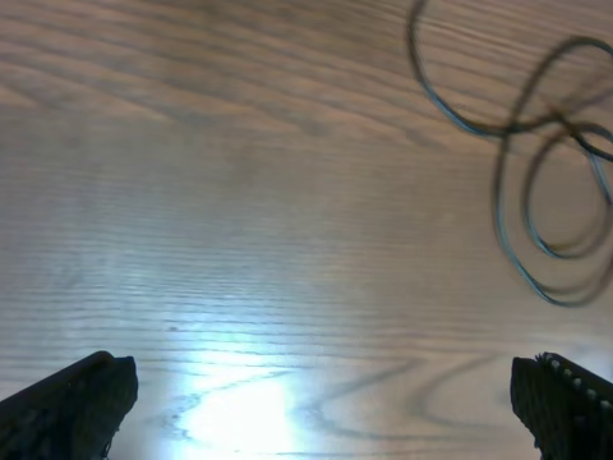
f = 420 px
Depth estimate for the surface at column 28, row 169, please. roughly 255 millimeters
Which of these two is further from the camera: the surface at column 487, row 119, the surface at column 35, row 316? the surface at column 487, row 119
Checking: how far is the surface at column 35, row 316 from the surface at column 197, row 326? roughly 100 millimeters
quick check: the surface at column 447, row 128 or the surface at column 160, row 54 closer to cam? the surface at column 160, row 54
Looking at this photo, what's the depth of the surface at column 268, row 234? roughly 299 millimeters
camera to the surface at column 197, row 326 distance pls roughly 299 millimeters
